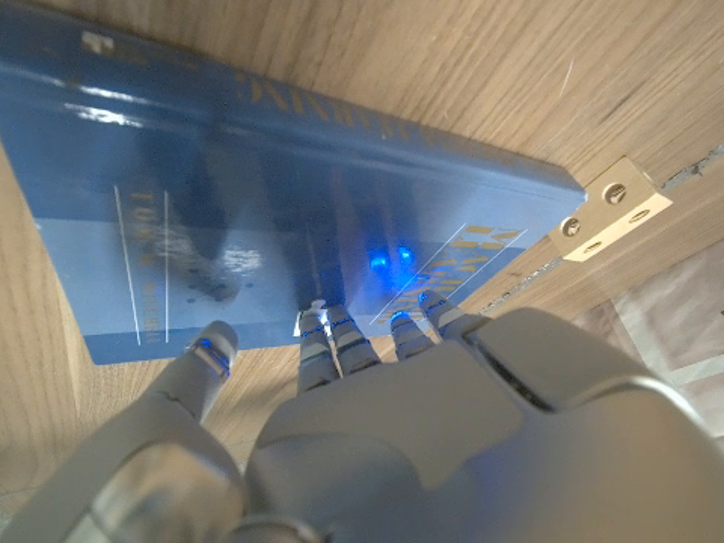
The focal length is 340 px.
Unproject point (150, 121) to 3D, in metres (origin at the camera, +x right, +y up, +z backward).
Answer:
(-0.043, 0.028, -0.069)

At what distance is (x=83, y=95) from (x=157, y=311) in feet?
0.257

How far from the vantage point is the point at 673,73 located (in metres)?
0.133

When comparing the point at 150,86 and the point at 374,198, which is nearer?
the point at 150,86

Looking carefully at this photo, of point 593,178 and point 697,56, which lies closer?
point 697,56

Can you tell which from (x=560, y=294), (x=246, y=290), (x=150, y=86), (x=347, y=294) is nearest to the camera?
(x=150, y=86)

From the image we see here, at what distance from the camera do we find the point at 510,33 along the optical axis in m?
0.103

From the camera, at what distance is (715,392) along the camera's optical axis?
0.403m

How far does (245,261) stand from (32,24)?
2.63 inches

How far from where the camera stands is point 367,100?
0.348 ft

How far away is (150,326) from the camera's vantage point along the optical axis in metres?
0.130

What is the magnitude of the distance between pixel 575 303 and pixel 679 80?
0.712 feet

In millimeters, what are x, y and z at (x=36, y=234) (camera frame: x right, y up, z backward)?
(-110, 11, -113)

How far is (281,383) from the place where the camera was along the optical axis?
0.278 meters

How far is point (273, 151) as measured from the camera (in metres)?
0.082

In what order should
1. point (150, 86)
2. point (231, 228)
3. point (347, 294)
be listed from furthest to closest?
point (347, 294) → point (231, 228) → point (150, 86)

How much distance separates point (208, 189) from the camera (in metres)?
0.086

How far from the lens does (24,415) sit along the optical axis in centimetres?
20.9

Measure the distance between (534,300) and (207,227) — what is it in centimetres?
26.0

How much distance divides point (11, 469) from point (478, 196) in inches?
15.93

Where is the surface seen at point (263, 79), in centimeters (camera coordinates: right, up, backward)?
(-2.6, 4.7, -9.0)

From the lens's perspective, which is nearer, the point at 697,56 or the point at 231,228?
the point at 231,228

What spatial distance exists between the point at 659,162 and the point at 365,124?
0.566ft
